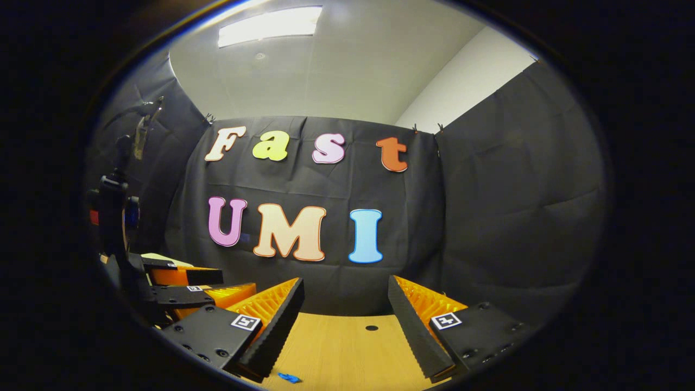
The image puts the spot at 397,144 at a depth of 99.4 centimeters.
The straight-line distance between the spot at 338,136 and the spot at 363,123 is 23.0 centimeters.
The image puts the spot at 445,284 at a depth of 75.3 centimeters.
Measured point to point, the spot at 368,195 and the spot at 397,144 are 44.4 centimeters apart.
In this image, the depth of the spot at 371,182 is roughly 91.2 centimeters.
Comparing how far the spot at 363,123 and the spot at 368,195 are from the camera, the nearer is the spot at 368,195.
